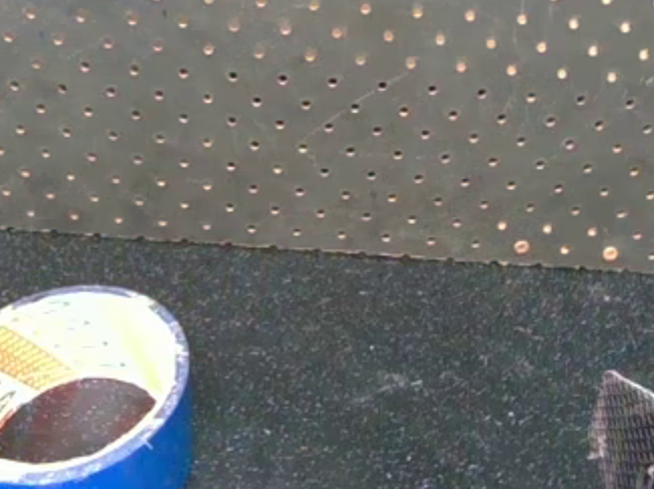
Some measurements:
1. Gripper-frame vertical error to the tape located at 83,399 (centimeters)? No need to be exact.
14 cm down.
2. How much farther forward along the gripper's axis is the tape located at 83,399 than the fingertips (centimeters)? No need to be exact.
About 13 cm.
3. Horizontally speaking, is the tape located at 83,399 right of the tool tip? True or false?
False.
